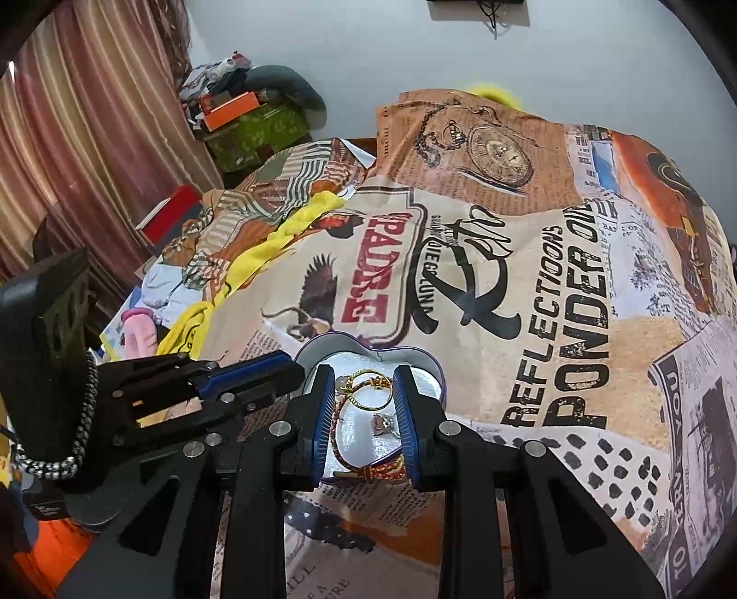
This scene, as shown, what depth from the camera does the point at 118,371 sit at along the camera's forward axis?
0.12 metres

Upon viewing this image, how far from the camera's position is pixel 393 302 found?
0.23 meters

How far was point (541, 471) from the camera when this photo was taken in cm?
5.4

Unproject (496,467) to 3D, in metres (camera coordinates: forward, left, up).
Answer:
(0.061, -0.037, -0.044)

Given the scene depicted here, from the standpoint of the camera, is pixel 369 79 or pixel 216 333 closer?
pixel 216 333

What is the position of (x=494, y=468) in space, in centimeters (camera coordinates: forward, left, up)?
(6.1, -3.6, -4.4)

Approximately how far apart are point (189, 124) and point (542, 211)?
1.78 metres

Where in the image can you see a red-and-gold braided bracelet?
(369, 471)

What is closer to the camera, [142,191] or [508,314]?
[508,314]

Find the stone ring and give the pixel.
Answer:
(383, 423)

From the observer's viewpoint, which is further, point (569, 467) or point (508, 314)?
point (508, 314)

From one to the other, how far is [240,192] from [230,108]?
66.7cm

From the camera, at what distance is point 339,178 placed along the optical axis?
0.82 m

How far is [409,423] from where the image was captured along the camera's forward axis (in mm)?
84

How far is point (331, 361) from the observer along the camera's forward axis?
0.20 m

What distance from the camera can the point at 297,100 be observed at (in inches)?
48.20

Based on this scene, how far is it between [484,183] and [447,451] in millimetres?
433

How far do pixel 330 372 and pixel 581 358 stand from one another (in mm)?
178

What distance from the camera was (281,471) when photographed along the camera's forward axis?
0.212 feet
